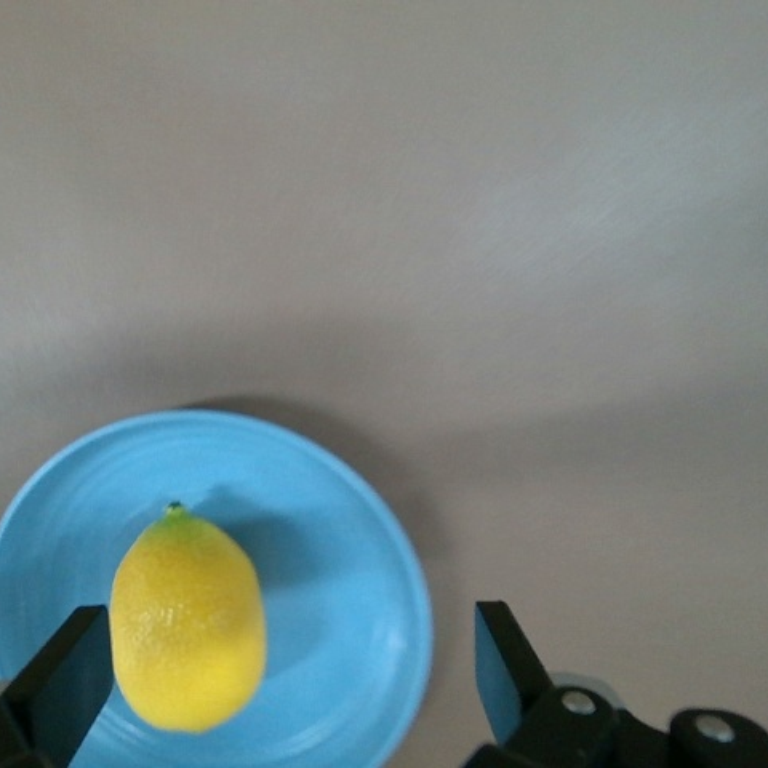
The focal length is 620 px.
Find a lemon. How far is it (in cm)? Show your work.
Location: (189, 621)
Endpoints: (188, 511), (188, 732)
Span in pixels = 732 - 511 = 221 px
Actual span: about 8.2 cm
Depth = focal length * actual span / span in pixels = 620 * 8.2 / 221 = 23.0 cm
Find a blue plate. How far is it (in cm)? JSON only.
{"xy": [332, 546], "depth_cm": 27.7}
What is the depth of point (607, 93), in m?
0.25
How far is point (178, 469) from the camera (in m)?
0.28
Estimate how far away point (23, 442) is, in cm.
29.0
